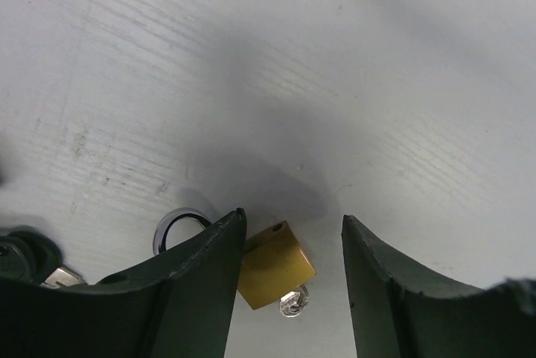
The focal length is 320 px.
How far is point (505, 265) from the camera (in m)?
0.200
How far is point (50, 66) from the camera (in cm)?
11.6
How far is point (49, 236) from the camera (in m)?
0.136
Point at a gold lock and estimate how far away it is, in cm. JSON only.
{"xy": [278, 268], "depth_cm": 15.0}
